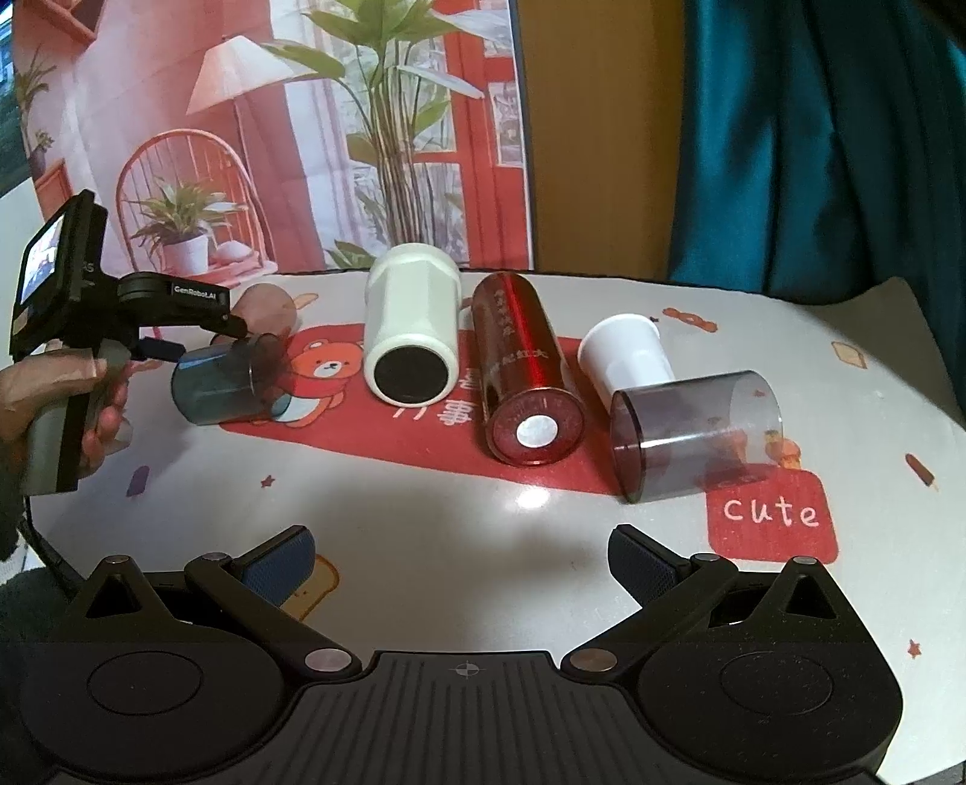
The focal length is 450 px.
### Asked to hand over the right-hand one of the two as seen in the picture, which would you give, the smoky purple-grey translucent cup at 694,435 or the cream faceted plastic tumbler?
the smoky purple-grey translucent cup

### If the wrist turned the camera away from the brown translucent cup at 268,308, would it be turning right or left?
right

### Towing the smoky purple-grey translucent cup at 694,435 and the brown translucent cup at 268,308 away from the lens together, is the smoky purple-grey translucent cup at 694,435 the trailing one?
yes

### With x set to the blue-grey translucent cup at 223,386's center column, would img[:, :x] contain the cream faceted plastic tumbler's center?
no

### With columns numbered from the left edge, is the column shift that would bring the small white plastic cup at 628,350 to the centre negative or positive?
negative

### If a pointer landed on the red metallic cylinder bottle at 518,362 when it was meant for the brown translucent cup at 268,308, which direction would correct it, right or left?
left

